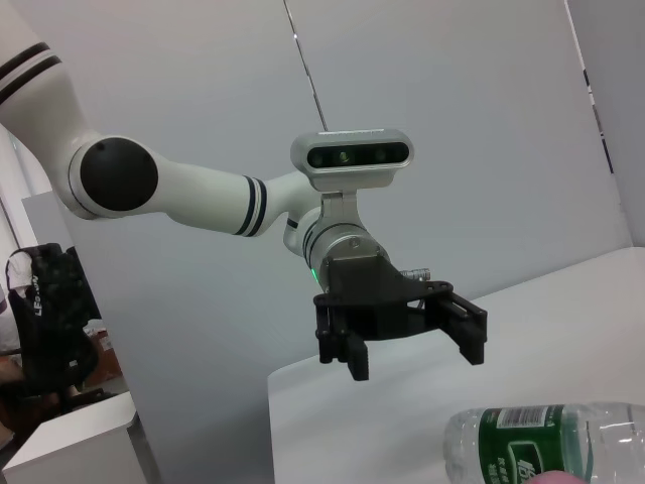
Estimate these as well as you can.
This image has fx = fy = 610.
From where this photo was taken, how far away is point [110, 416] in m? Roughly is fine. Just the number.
1.05
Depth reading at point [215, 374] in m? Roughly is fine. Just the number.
0.93
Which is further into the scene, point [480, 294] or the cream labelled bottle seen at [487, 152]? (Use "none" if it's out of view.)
none
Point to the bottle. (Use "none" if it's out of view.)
[544, 442]
